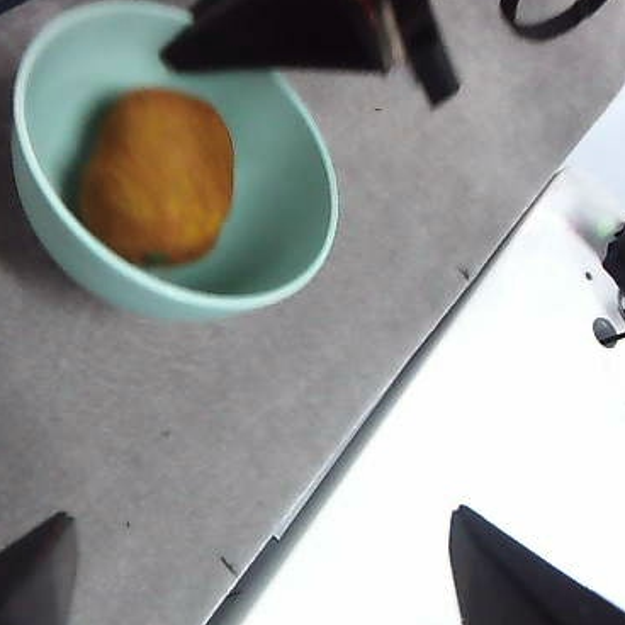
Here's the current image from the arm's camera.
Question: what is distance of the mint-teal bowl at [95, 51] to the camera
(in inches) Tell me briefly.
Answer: The depth is 11.4 inches.

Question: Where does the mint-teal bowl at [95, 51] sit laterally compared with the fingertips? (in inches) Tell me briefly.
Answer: Close to 2.5 inches to the left.

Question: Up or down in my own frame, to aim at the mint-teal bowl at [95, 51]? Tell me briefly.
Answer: Up, toward the mint-teal bowl at [95, 51].

